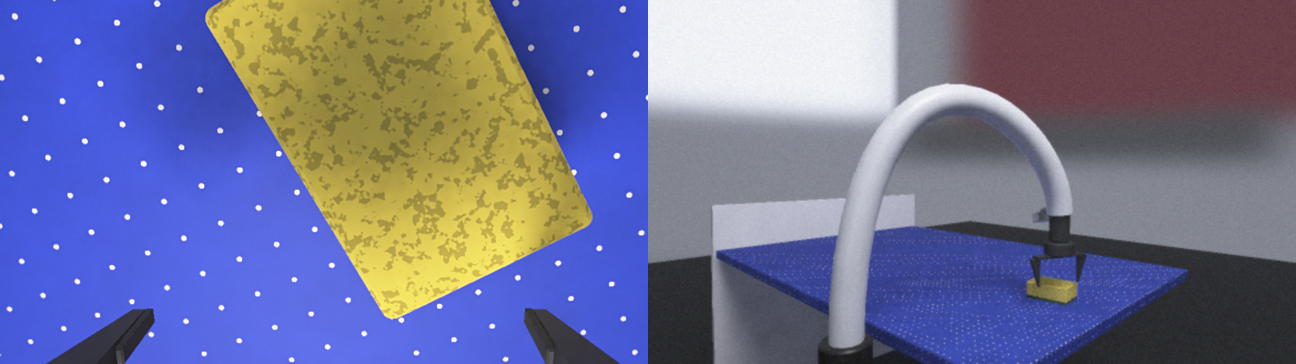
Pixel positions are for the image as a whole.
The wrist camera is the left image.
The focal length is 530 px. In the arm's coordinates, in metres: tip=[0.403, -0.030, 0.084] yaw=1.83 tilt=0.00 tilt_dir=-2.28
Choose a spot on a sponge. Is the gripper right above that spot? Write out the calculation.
Sponge: at (402, 120)
Where the gripper would land: (345, 244)
Gap right in the image ≈ 0.019 m
Gap up in the image ≈ 0.053 m
Image right, in the arm's axes = (cos(yaw), sin(yaw)) = (cos(1.83), sin(1.83)) = (-0.256, 0.967)
Image up, in the arm's axes = (-sin(yaw), cos(yaw)) = (-0.967, -0.256)
Move = gap right × image right + gap up × image up = 0.019 × (-0.256, 0.967) + 0.053 × (-0.967, -0.256) = (-0.056, 0.005) m
Target = tip + move = (0.403, -0.030) + (-0.056, 0.005) = (0.347, -0.025) m
Length of the move = √((-0.056)² + 0.005²) = 0.056 m
Lined up (within 0.02 m)? 0.056 ≥ 0.02, so no
